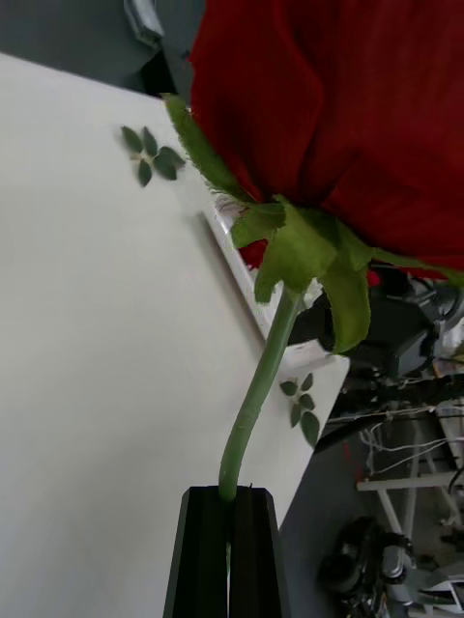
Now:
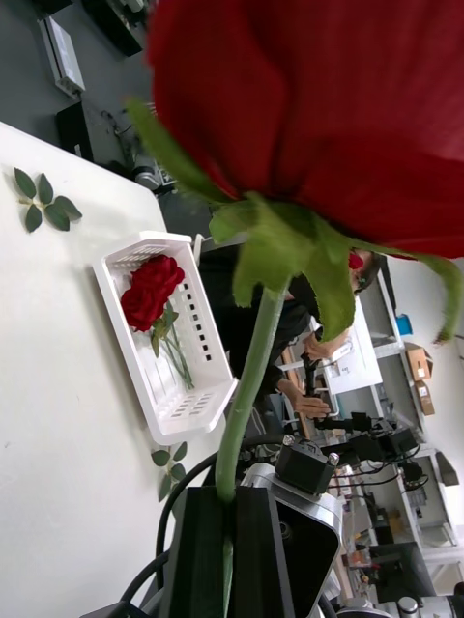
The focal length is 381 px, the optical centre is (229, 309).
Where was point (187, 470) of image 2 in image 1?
[314, 401]
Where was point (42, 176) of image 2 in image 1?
[144, 129]
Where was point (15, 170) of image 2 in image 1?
[122, 128]
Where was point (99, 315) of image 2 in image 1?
[215, 257]
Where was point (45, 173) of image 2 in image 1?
[147, 126]
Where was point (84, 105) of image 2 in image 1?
[166, 53]
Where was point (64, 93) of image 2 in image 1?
[145, 45]
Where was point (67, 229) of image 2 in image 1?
[174, 178]
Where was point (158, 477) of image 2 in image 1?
[288, 406]
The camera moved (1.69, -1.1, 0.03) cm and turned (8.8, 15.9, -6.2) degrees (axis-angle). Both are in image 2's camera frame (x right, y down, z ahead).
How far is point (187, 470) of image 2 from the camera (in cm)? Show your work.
In image 1: (314, 401)
Lens distortion: small
Corrected for the turn = (314, 401) rotated by (-8.8, -15.9, 6.2) degrees = (194, 467)
Shift in x = 194 − 187 = 7 px, too small to triangulate
Depth by eye ≈ 77.5 cm
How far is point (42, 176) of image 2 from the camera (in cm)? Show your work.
In image 1: (144, 129)
Lens distortion: small
Corrected for the turn = (144, 129) rotated by (-8.8, -15.9, 6.2) degrees = (51, 169)
Shift in x = 51 − 42 = 9 px, too small to triangulate
Depth by eye ≈ 59.4 cm
